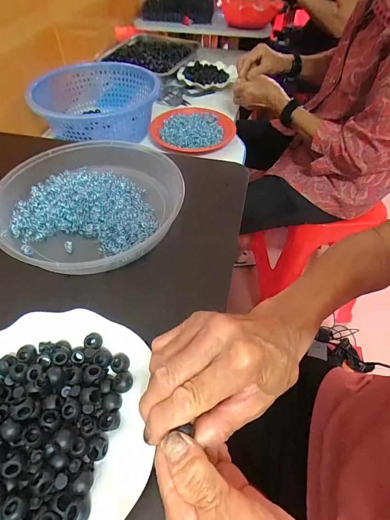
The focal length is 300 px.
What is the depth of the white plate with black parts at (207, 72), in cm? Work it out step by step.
Endpoints: (177, 72), (237, 77)
Actual size ≈ 18.4 cm
Size in pixels = √((237 - 177)² + (77 - 72)²) = 60 px
Depth = focal length × actual size / size in pixels = 300 × 18.4 / 60 = 92.0 cm
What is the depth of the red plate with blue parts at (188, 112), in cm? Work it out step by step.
Endpoints: (149, 126), (235, 135)
Actual size ≈ 20.0 cm
Size in pixels = √((235 - 149)² + (135 - 126)²) = 86 px
Depth = focal length × actual size / size in pixels = 300 × 20.0 / 86 = 69.8 cm
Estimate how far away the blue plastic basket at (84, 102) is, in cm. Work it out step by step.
Endpoints: (25, 93), (158, 97)
Actual size ≈ 30.4 cm
Size in pixels = √((158 - 25)² + (97 - 93)²) = 133 px
Depth = focal length × actual size / size in pixels = 300 × 30.4 / 133 = 68.6 cm
